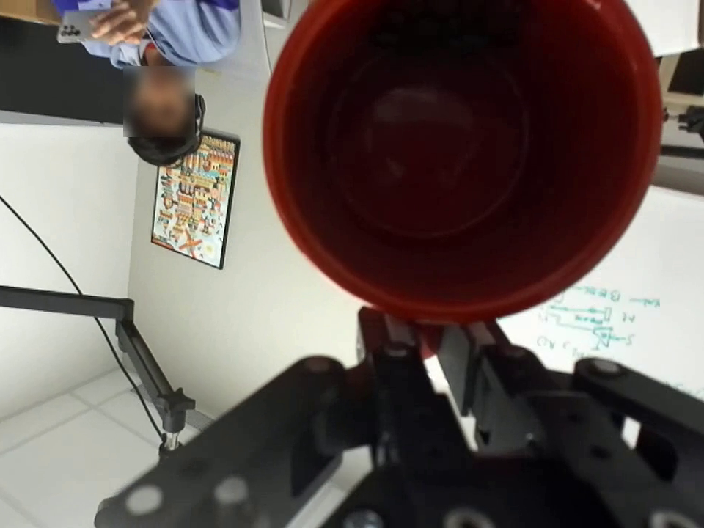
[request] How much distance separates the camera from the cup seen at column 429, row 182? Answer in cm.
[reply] 18.6 cm
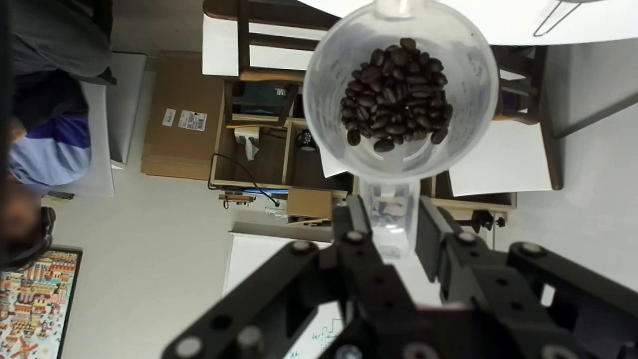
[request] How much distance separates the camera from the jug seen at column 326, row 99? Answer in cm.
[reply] 17.3 cm
